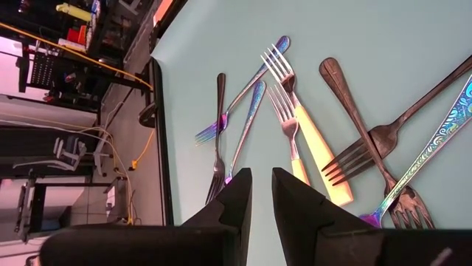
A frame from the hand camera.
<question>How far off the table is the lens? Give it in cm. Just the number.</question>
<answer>22.7</answer>
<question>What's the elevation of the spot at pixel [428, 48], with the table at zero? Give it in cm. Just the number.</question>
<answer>0.0</answer>
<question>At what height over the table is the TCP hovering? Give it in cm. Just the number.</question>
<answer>14.3</answer>
